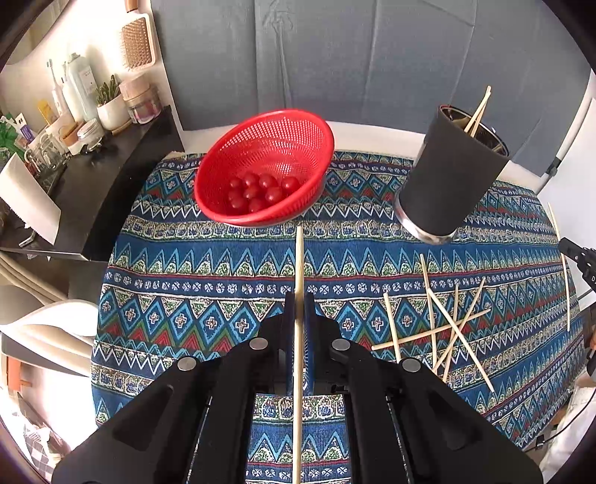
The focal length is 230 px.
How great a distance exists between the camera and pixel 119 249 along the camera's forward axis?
0.240 m

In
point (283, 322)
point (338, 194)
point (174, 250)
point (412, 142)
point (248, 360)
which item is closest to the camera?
point (248, 360)

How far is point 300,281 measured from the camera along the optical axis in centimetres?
13.3

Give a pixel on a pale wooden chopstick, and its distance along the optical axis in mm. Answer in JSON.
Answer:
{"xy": [299, 261], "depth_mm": 139}

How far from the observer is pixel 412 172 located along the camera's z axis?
10.54 inches

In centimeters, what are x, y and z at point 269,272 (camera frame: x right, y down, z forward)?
(-3.1, 3.4, 25.7)

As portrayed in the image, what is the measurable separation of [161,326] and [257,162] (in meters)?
0.261

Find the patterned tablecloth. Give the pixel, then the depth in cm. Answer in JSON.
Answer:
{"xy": [186, 298], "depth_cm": 23.7}

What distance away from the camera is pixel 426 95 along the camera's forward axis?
1.122 ft

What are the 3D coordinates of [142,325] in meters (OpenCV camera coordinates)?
(-0.183, 0.098, 0.214)

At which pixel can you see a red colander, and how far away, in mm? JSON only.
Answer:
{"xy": [265, 168], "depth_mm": 320}

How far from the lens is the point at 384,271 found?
263 mm

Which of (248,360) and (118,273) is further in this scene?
(118,273)

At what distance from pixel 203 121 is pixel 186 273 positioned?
1.123ft

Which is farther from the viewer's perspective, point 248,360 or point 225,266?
point 225,266

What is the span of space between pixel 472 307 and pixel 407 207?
0.538 feet

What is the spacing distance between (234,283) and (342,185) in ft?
0.690

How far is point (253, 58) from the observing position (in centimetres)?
30.4

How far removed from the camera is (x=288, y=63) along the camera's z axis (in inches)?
12.46

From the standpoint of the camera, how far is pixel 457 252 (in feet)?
0.917

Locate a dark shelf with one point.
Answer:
[93,175]

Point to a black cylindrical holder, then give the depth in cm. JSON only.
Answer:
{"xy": [449, 182], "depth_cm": 21.2}
